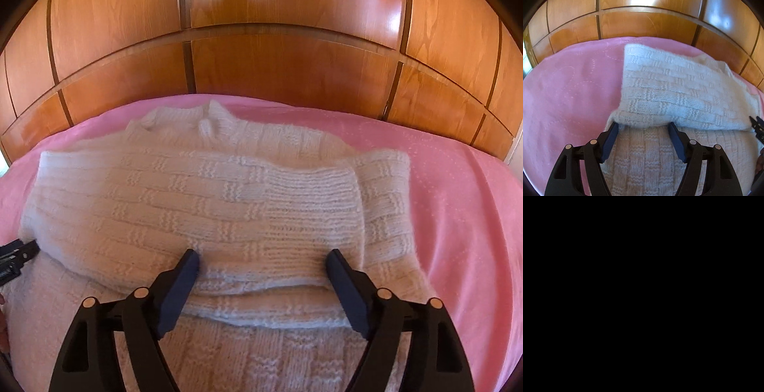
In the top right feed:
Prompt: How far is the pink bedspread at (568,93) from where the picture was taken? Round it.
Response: 13 cm

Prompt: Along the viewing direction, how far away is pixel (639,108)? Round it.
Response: 10 cm

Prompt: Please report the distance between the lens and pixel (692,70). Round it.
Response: 13 cm

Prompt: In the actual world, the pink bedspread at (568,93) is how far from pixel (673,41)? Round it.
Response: 34 cm

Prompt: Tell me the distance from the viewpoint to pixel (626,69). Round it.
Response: 13 cm

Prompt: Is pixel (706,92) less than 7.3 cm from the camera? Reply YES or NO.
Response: NO

